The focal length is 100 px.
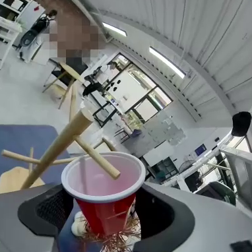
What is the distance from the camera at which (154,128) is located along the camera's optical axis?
3.49 metres

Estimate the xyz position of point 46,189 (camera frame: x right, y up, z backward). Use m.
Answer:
(-0.055, -0.046, -0.048)

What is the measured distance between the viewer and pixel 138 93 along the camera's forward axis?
168.24 inches

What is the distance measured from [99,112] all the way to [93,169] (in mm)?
3696

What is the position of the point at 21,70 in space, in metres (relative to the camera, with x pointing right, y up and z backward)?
(-2.223, 1.334, -1.346)

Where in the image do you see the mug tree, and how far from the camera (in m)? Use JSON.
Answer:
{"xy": [55, 147], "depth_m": 0.110}

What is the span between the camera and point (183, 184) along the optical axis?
622mm

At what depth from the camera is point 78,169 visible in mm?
83

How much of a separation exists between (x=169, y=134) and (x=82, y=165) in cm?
366.6

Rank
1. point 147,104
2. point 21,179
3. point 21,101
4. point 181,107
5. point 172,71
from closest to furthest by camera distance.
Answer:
point 21,179 → point 21,101 → point 172,71 → point 181,107 → point 147,104

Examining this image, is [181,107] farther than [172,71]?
Yes

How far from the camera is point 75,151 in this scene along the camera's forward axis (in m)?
1.43

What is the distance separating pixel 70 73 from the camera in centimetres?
144.4

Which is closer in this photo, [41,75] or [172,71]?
[41,75]

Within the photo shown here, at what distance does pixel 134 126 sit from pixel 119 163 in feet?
13.54

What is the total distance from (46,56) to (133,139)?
418.8 centimetres

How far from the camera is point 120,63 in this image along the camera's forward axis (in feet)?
14.43

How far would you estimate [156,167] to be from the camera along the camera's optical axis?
353.1cm

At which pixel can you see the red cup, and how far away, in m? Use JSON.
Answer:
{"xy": [101, 193], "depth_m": 0.092}
